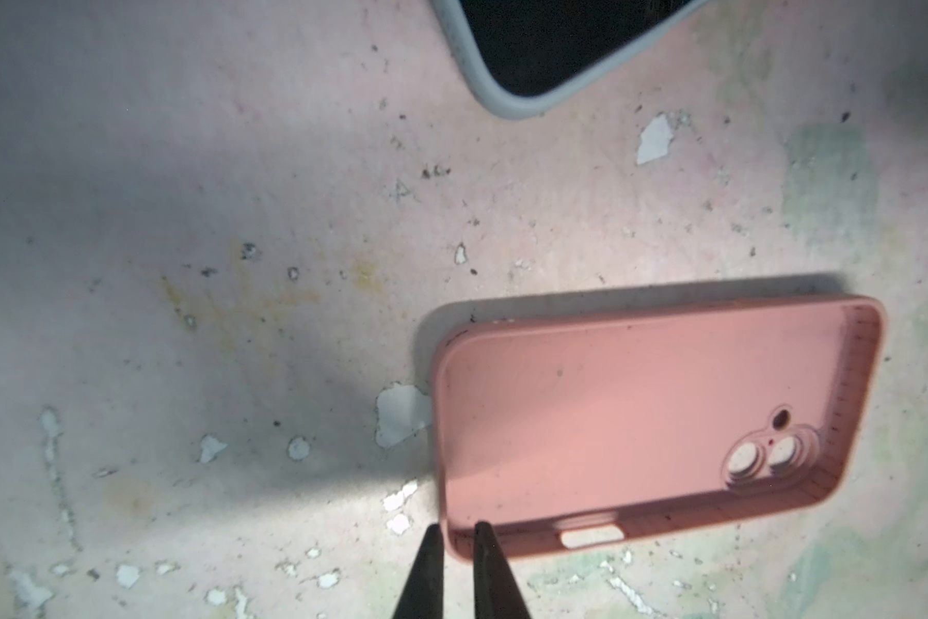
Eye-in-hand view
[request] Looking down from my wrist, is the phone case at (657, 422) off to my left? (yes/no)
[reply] No.
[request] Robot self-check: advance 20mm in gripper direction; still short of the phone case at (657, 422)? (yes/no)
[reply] Yes.
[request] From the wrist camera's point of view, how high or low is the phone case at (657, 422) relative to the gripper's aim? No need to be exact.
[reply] Looks like 11mm up.
